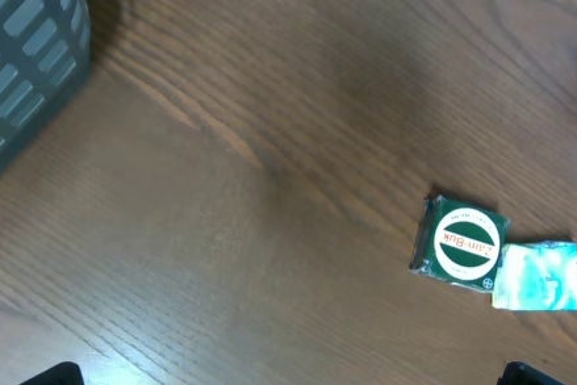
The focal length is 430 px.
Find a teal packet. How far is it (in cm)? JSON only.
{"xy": [542, 283], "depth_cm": 33.2}
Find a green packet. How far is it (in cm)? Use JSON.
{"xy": [460, 238], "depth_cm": 33.1}
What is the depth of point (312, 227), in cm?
34.3
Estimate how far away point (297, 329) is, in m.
0.33
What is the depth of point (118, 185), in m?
0.32
